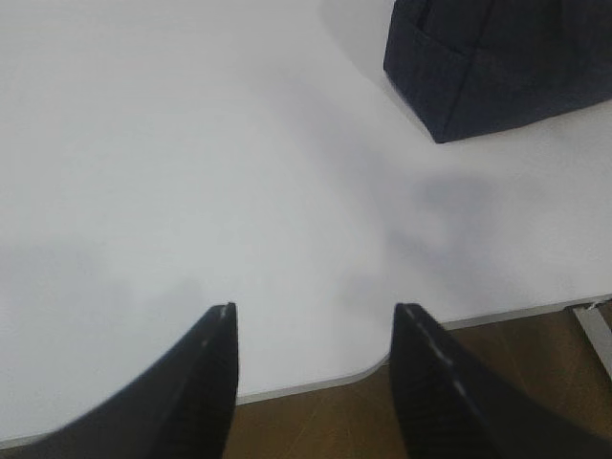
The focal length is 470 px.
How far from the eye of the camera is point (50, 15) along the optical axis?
626 mm

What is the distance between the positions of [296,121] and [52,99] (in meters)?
0.27

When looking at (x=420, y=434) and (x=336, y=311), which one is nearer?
(x=420, y=434)

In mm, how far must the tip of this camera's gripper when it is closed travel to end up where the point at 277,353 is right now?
229

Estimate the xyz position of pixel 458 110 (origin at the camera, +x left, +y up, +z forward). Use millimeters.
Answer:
(-139, 95, 434)

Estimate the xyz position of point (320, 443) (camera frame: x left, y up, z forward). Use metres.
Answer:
(-0.030, -0.479, 0.991)

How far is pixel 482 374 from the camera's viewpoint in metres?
0.08

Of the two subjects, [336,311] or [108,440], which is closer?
[108,440]

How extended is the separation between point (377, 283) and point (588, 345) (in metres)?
1.03

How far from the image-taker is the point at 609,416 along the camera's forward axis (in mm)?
1050

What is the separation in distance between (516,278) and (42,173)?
0.43 meters

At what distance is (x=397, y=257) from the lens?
1.268 feet

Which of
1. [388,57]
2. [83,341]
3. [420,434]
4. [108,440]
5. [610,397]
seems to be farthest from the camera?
[610,397]

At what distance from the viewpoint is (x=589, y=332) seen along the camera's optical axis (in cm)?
114.6

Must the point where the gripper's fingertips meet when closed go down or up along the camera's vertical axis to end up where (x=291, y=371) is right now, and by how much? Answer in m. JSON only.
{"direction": "down", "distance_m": 0.075}

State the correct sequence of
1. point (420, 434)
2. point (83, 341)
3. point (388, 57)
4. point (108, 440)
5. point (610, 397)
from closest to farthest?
point (108, 440) → point (420, 434) → point (83, 341) → point (388, 57) → point (610, 397)

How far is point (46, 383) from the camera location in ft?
1.07

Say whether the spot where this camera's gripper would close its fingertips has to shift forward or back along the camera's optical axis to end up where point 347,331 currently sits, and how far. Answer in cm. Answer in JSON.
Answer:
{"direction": "forward", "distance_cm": 22.8}

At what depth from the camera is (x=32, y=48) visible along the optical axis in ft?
1.91

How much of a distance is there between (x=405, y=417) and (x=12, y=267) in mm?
383

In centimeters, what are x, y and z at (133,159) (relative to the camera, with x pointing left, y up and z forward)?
(16.9, 5.4, 46.0)

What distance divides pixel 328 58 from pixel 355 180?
195 mm

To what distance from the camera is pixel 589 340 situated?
114.9cm

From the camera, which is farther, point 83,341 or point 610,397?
point 610,397

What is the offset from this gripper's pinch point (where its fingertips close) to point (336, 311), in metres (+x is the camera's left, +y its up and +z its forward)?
(-0.020, -0.039, 0.238)

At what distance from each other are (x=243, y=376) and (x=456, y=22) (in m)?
0.32

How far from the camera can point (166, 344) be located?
34.3 centimetres
